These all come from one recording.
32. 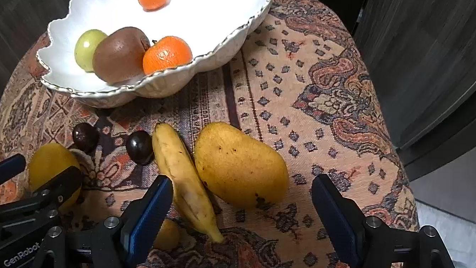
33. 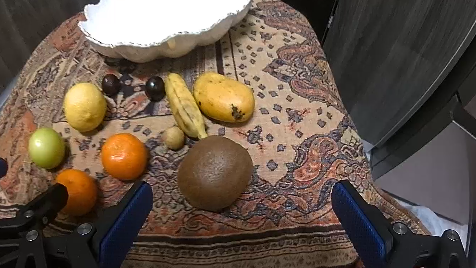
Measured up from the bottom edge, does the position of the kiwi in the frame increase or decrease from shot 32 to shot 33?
Decrease.
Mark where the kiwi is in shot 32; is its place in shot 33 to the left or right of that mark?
Right.
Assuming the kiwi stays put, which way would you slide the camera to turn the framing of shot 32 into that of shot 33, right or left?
Left.
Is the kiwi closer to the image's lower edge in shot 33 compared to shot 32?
Yes.
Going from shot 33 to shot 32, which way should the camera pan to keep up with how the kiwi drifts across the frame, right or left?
Left.
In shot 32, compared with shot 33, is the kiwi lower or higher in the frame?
Higher.
